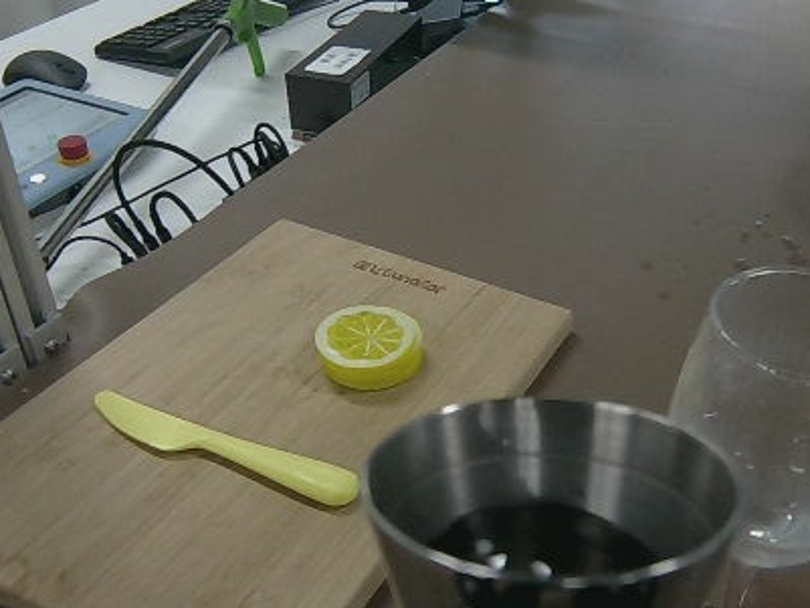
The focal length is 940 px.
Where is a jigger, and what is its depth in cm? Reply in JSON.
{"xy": [554, 532], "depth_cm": 19.9}
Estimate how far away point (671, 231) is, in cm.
72.0
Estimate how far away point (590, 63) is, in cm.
98.8
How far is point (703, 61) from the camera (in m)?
0.992
